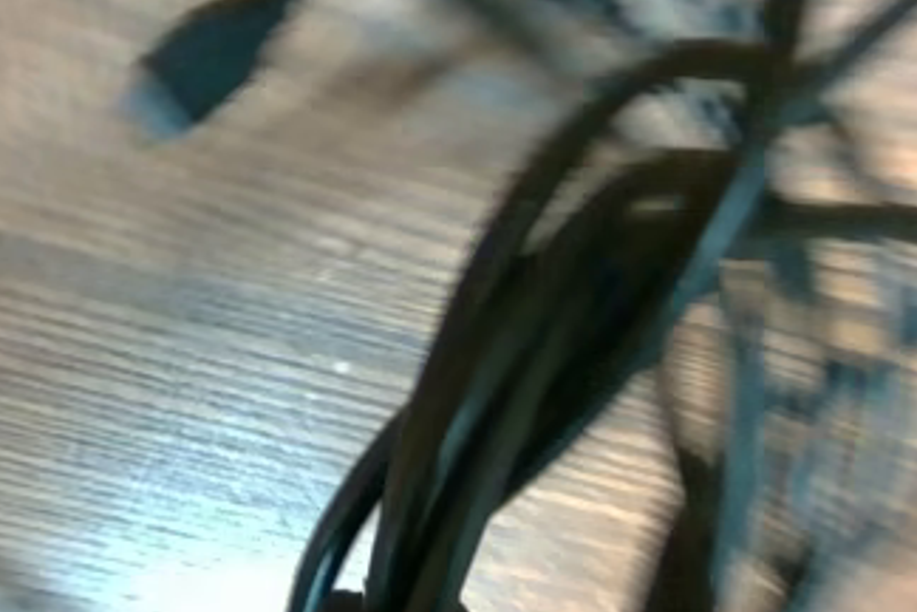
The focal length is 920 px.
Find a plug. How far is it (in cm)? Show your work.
Position in the image: (205, 58)
Edge pixels: (180, 20), (242, 86)
Apparent size = sqrt((242 - 180)**2 + (86 - 20)**2) = 91 px
Actual size ~ 1.8 cm
Distance = focal length * actual size / apparent size = 920 * 1.8 / 91 = 18.2 cm
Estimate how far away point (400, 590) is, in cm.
8.4
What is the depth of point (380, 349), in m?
0.217
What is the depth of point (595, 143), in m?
0.204
